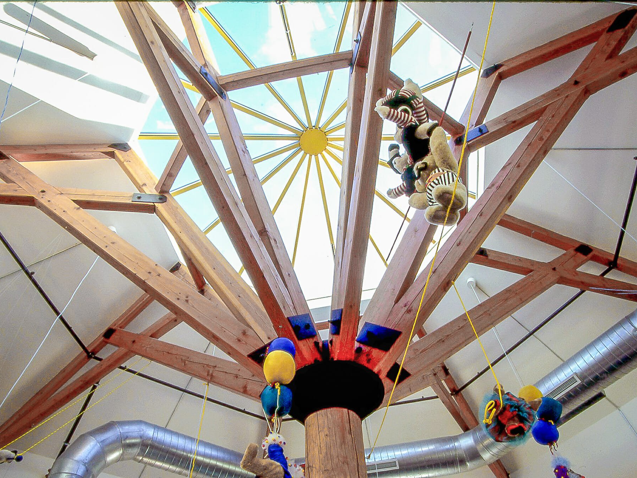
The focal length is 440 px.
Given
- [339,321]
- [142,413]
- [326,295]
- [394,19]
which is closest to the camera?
[394,19]

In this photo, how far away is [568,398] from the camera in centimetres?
607

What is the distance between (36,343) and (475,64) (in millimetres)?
7627

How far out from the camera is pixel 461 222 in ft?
14.6

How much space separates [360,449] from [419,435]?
6.27m

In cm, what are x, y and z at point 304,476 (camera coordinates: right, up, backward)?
(-10, -165, -306)

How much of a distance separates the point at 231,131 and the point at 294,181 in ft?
12.1

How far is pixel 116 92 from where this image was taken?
238 inches

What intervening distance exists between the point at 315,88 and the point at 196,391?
19.6 ft

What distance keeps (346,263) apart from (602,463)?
5980mm

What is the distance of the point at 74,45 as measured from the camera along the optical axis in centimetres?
512

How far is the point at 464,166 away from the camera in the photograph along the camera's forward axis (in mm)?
5197

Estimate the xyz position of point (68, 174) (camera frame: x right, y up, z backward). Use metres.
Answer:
(-3.69, 0.94, -6.49)

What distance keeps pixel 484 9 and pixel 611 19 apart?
4.76 feet

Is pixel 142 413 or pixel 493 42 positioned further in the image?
pixel 142 413

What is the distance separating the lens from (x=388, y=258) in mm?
9121

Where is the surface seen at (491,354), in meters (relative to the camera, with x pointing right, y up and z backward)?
(3.17, -2.12, -8.13)

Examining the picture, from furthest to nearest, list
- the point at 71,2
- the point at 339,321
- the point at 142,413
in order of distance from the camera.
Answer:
the point at 142,413
the point at 71,2
the point at 339,321

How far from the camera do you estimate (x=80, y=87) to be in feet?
18.2

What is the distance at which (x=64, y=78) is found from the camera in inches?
208

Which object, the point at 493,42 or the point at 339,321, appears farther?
the point at 493,42

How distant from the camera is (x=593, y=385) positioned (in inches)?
231

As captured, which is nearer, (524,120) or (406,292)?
(406,292)
